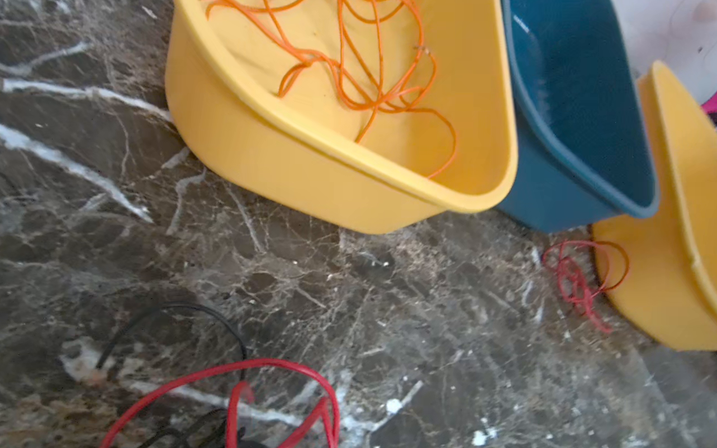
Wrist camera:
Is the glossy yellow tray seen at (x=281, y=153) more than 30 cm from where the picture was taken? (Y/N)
N

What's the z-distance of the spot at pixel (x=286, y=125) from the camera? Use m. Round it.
0.12 m

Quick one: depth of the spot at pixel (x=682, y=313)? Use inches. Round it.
13 in

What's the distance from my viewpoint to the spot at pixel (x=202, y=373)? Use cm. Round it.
13 cm

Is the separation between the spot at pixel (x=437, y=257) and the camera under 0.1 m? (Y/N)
N

